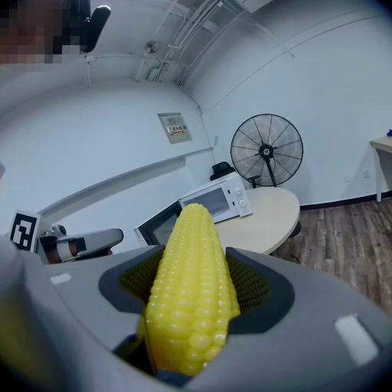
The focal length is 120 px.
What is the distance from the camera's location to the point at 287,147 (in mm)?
937

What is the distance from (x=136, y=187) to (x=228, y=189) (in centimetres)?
117.9

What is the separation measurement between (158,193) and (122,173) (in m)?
0.517

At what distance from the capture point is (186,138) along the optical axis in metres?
1.732

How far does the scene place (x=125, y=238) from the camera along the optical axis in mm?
1224

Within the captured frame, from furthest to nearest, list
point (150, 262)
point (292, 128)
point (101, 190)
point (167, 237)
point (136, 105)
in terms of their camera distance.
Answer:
point (136, 105) → point (101, 190) → point (292, 128) → point (167, 237) → point (150, 262)

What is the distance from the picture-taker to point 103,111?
105.4cm

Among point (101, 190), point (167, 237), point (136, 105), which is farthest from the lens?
point (136, 105)

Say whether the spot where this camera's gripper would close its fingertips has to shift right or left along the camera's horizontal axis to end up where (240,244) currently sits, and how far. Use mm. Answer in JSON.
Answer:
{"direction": "right", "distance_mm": 199}

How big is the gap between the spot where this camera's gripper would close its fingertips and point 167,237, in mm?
548

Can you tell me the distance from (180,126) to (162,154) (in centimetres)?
64.3

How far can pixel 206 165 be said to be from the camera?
1912 millimetres

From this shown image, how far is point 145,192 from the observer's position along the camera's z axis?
4.701 ft

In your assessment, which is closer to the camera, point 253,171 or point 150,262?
point 150,262

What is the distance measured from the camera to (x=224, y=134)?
5.935ft

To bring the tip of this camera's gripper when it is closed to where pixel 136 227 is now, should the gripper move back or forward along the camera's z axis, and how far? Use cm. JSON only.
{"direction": "forward", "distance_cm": 35.5}

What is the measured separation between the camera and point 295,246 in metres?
0.979

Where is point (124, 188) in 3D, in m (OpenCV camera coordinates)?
(-0.878, -0.086, 1.290)

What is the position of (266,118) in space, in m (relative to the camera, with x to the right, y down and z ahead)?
(0.706, -0.773, 0.912)

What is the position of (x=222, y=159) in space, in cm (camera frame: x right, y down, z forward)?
(49.2, -65.9, 200.7)

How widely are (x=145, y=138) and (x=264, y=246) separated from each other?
1636mm

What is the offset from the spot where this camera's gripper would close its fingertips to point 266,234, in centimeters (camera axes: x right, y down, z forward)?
(30.6, 11.7, 33.3)

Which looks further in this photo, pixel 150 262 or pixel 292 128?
pixel 292 128

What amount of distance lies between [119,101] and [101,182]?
3.863 feet

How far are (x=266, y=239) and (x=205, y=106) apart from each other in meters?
2.285

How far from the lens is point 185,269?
0.238 ft
